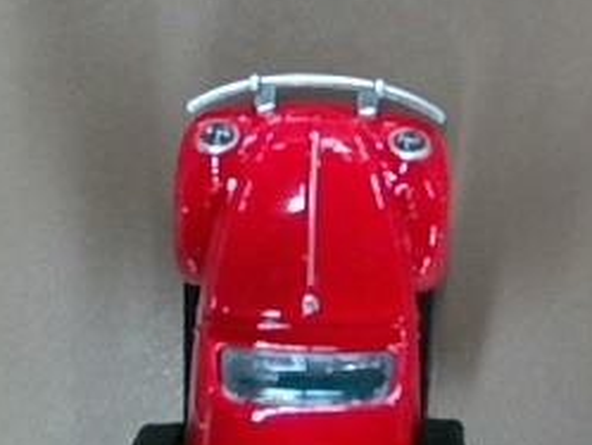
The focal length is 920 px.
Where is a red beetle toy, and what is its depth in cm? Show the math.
Pixel: (312, 196)
Opposite edges: (189, 379), (424, 379)
Size in the image = 424 - 189 = 235 px
Physical size ~ 3.6 cm
Depth = focal length * physical size / size in the image = 920 * 3.6 / 235 = 14.1 cm
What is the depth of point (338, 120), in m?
0.144
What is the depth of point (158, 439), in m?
0.153
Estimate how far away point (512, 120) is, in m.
0.166
